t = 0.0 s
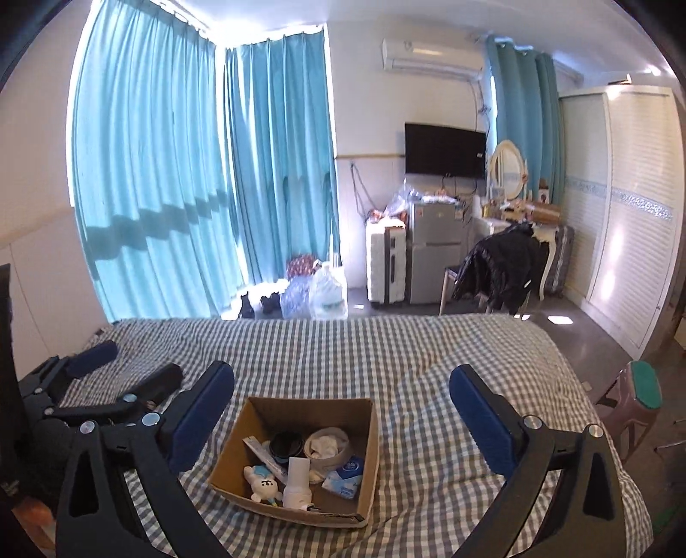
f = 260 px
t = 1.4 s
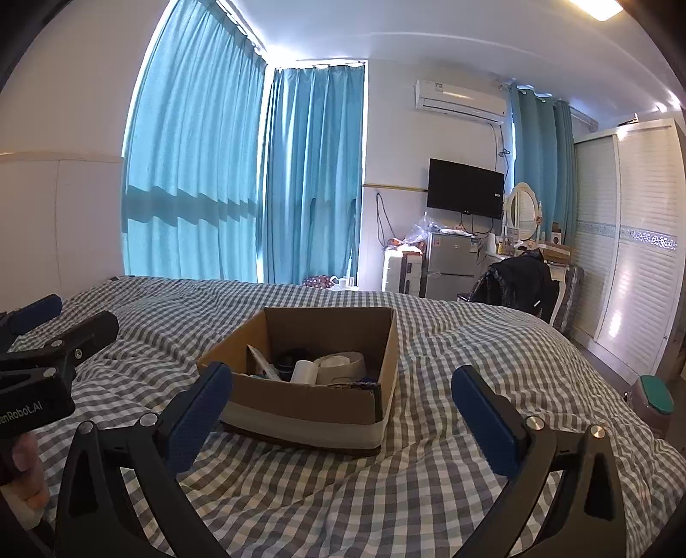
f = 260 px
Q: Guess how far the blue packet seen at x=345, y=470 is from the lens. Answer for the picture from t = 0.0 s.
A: 33.7 centimetres.
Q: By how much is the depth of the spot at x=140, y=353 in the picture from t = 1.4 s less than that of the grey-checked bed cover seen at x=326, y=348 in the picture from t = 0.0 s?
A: 27.1 centimetres.
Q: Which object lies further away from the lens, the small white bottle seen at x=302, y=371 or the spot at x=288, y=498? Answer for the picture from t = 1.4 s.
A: The small white bottle seen at x=302, y=371.
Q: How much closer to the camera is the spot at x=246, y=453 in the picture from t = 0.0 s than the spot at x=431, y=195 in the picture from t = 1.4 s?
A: 166.2 centimetres.
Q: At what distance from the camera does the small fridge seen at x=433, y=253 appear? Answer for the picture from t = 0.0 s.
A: 184.8 centimetres.
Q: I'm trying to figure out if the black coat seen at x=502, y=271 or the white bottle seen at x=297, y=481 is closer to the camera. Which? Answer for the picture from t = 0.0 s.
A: The white bottle.
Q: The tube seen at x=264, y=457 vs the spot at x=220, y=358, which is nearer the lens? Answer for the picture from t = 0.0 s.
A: The tube seen at x=264, y=457.
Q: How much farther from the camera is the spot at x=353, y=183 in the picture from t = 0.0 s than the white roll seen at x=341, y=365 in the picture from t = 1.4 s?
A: 166.4 centimetres.
